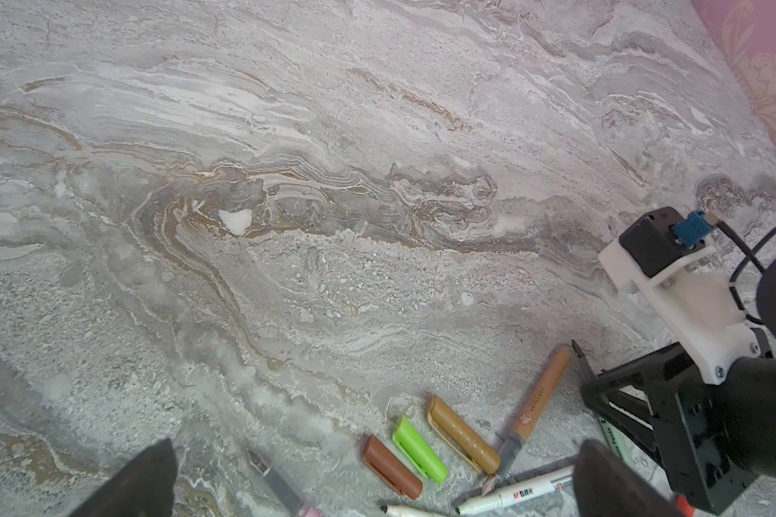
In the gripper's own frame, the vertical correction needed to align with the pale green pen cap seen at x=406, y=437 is 5 inches down.
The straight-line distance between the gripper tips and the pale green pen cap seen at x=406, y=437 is 7 inches.
